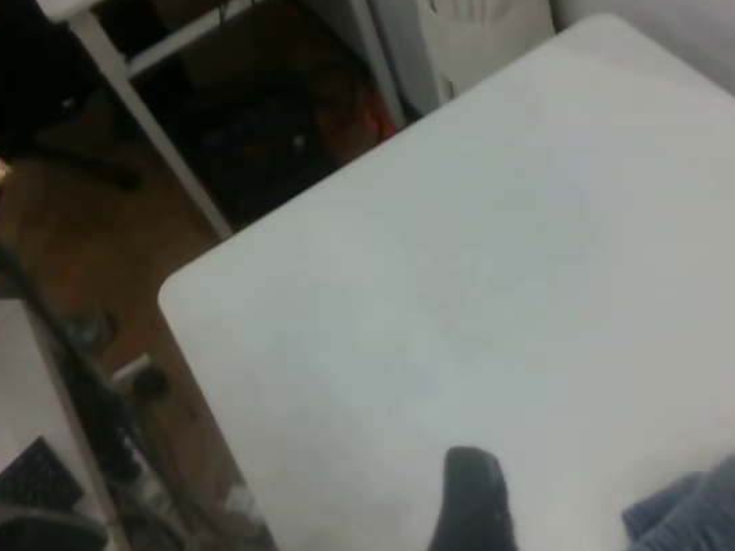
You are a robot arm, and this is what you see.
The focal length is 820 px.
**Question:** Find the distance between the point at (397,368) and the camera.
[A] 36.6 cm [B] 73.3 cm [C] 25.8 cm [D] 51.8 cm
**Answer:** [B]

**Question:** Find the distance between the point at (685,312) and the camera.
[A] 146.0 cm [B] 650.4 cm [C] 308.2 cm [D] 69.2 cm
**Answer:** [D]

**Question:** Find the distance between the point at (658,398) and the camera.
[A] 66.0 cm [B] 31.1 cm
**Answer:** [A]

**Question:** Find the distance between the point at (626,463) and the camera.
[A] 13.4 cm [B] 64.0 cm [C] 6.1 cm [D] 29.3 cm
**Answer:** [B]

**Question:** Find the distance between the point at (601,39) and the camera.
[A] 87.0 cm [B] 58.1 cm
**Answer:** [A]

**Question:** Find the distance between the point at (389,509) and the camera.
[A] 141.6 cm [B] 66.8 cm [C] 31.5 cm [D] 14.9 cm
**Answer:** [B]

